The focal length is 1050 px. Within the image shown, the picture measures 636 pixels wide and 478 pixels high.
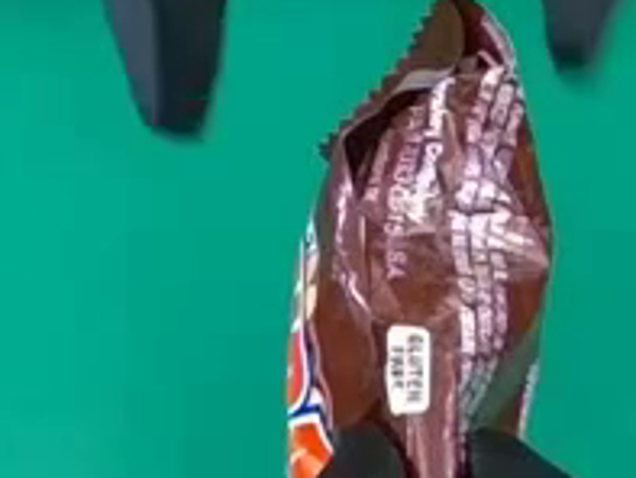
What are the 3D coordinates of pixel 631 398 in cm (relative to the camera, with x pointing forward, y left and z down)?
(22.5, -6.7, 3.5)

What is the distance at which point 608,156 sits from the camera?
309mm

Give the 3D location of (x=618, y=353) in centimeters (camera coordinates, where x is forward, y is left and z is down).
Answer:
(23.8, -6.8, 2.6)

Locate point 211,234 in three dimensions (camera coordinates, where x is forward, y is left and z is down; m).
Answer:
(0.283, 0.029, -0.001)

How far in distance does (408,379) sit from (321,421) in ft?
0.043

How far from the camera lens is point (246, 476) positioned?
210 mm

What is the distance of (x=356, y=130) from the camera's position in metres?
0.126

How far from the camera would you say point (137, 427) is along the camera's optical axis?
0.223 meters

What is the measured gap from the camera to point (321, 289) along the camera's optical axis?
117 millimetres

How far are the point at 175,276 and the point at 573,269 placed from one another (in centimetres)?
10.1

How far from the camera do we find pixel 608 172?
30.2cm

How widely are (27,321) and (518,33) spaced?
0.214 meters

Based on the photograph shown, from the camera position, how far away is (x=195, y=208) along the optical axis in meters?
0.295

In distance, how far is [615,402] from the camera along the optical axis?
22.5cm

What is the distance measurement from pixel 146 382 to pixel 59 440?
2.5 centimetres

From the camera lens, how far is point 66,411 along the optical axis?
0.228 m
